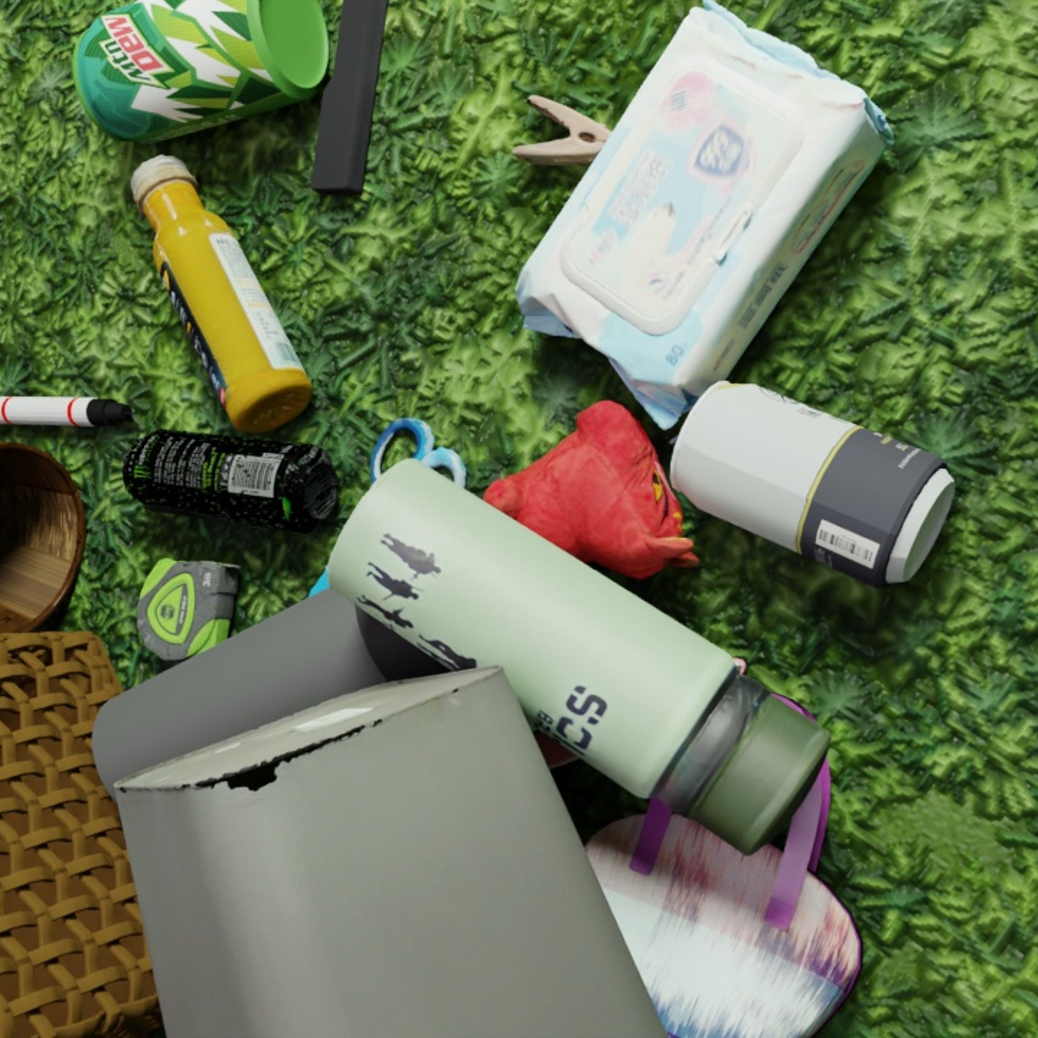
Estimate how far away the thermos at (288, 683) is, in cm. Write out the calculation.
Edge pixels: (97, 771), (425, 653)
Actual span across the line of sight ≈ 19.8 cm
Apparent span = √((425 - 97)² + (771 - 653)²) = 349 px
Focal length ≈ 1320 px
Distance from the camera = focal length × actual span / apparent span = 1320 × 19.8 / 349 = 74.9 cm
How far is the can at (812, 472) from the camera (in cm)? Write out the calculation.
Edge pixels: (681, 425), (937, 534)
Actual span across the line of sight ≈ 13.0 cm
Apparent span = √((937 - 681)² + (534 - 425)²) = 278 px
Distance from the camera = focal length × actual span / apparent span = 1320 × 13.0 / 278 = 61.7 cm
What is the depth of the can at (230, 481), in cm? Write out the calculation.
Edge pixels: (122, 468), (339, 493)
Actual span across the line of sight ≈ 13.2 cm
Apparent span = √((339 - 122)² + (493 - 468)²) = 218 px
Distance from the camera = focal length × actual span / apparent span = 1320 × 13.2 / 218 = 79.9 cm
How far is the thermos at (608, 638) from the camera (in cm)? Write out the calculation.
Edge pixels: (348, 518), (801, 799)
Actual span across the line of sight ≈ 24.4 cm
Apparent span = √((801 - 348)² + (799 - 518)²) = 533 px
Distance from the camera = focal length × actual span / apparent span = 1320 × 24.4 / 533 = 60.4 cm
